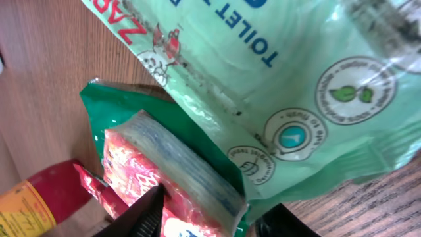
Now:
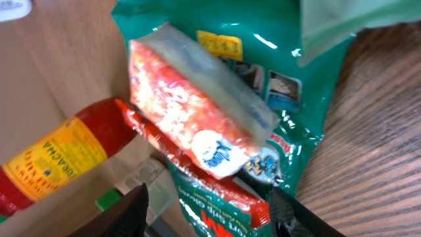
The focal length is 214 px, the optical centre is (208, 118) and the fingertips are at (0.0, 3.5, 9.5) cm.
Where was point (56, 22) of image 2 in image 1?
[26, 86]
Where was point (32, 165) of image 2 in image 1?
out of view
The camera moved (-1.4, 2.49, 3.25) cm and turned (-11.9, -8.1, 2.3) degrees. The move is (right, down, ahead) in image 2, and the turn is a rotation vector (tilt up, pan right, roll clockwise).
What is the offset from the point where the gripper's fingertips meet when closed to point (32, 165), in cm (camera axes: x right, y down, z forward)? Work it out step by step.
Match in image 1: out of view, so can't triangulate
Depth by eye ≈ 18.7 cm
Right of the camera ≈ -15.6 cm
Down from the camera ≈ 4.2 cm
From the fingertips = (right, down, depth) − fingertips = (-15.6, 4.2, 18.7) − (0.0, 3.5, 9.5) = (-15.6, 0.7, 9.2) cm
Is that point where the fingertips would close? no
